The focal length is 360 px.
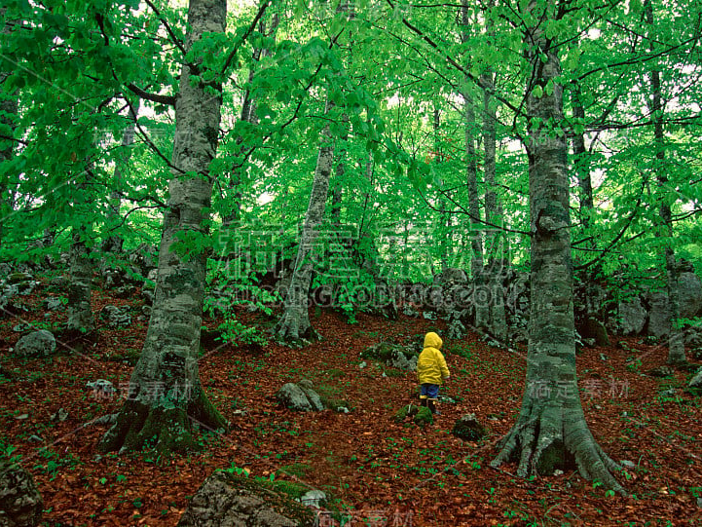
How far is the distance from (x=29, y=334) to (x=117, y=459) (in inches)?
236

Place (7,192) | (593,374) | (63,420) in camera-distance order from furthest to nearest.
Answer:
(593,374) > (7,192) > (63,420)

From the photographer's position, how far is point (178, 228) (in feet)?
16.3

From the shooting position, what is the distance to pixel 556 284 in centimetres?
492

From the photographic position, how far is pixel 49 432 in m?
4.95

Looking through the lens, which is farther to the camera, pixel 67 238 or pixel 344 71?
pixel 67 238

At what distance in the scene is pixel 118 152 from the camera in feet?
17.7

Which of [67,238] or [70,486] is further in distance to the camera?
[67,238]

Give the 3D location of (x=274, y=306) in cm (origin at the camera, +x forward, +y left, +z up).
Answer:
(1437, 304, -170)

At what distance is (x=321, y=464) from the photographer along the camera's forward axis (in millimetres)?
4873

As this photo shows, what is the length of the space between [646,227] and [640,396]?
6.14m

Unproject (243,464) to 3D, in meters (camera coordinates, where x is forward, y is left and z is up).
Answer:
(4.61, 1.36, -2.56)

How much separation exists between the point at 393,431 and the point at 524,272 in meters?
13.3

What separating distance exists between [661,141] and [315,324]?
1232 cm

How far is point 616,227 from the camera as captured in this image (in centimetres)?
509

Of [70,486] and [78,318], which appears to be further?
[78,318]

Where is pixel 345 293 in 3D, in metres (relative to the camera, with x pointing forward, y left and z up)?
(14.49, 0.22, -1.22)

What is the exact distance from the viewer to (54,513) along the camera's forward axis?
3.27 meters

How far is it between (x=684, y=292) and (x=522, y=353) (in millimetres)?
12370

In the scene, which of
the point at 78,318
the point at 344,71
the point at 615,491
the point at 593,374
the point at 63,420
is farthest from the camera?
the point at 593,374

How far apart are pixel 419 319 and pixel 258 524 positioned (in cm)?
1439

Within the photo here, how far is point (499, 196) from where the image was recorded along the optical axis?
48.6ft

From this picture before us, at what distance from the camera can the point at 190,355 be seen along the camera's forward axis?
5.00m
